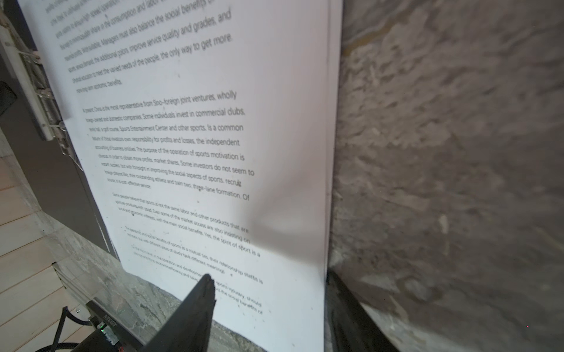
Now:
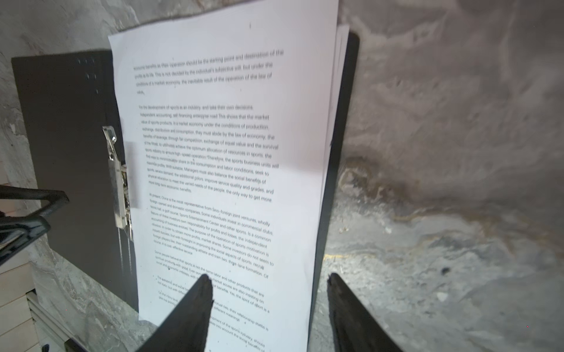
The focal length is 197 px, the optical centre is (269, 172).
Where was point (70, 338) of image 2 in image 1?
[90, 300]
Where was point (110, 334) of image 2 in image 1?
[112, 290]
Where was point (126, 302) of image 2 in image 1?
[110, 253]
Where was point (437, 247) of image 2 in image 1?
out of view
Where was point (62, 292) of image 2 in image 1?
[68, 255]
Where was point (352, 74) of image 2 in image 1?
out of view
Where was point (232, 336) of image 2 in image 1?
[213, 271]
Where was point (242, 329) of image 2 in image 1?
[221, 258]
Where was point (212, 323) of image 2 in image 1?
[187, 257]
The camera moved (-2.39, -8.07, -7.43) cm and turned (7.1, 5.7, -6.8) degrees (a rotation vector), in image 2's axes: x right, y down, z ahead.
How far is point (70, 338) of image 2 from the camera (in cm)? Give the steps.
Match in image 1: (90, 300)
Lens distortion: small, but non-square pixels can throw off triangulation
Estimated depth ≈ 42.2 cm
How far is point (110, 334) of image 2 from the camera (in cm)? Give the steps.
Match in image 1: (112, 290)
Lens distortion: small, but non-square pixels can throw off triangulation
Estimated depth ≈ 33.2 cm
